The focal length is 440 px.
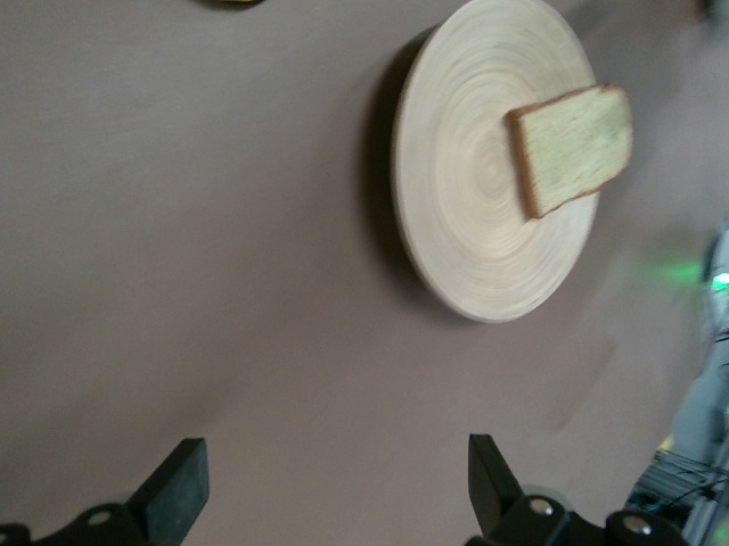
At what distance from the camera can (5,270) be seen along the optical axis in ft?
0.793

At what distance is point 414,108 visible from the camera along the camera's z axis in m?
0.351

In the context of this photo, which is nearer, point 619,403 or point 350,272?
point 350,272

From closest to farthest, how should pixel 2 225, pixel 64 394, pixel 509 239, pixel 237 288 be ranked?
1. pixel 2 225
2. pixel 64 394
3. pixel 237 288
4. pixel 509 239

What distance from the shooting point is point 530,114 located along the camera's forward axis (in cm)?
43.7

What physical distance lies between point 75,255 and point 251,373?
0.143 metres

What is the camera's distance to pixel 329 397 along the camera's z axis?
0.382m

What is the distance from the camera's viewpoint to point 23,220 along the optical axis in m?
0.244

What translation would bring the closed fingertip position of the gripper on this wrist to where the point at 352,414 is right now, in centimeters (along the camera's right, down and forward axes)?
(-0.4, 6.2, 23.5)

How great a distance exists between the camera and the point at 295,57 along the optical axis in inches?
12.74

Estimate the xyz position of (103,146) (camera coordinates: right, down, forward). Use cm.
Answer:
(-15.8, -7.9, 26.1)

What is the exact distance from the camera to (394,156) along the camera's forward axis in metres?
0.346

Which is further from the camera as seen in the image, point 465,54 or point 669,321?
point 669,321

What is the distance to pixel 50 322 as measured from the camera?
257 mm

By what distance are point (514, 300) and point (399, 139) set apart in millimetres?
217

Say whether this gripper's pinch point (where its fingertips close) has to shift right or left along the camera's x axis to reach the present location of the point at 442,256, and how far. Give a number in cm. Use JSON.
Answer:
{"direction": "right", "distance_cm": 7.8}

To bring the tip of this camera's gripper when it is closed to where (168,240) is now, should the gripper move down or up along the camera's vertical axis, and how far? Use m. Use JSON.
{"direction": "up", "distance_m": 0.087}

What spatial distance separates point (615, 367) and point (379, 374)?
1.591ft

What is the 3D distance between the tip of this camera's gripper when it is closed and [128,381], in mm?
190

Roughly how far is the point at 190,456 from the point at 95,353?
0.583 ft

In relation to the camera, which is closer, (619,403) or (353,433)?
(353,433)

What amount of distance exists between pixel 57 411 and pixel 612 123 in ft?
1.954

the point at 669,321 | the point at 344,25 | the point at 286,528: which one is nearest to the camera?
the point at 344,25

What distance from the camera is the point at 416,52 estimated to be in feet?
1.273

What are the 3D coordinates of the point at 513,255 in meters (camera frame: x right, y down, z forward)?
(0.155, -0.024, 0.471)

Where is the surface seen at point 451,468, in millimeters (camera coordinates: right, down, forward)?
(94, 213, 491)

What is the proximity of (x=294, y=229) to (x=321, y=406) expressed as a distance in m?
0.154
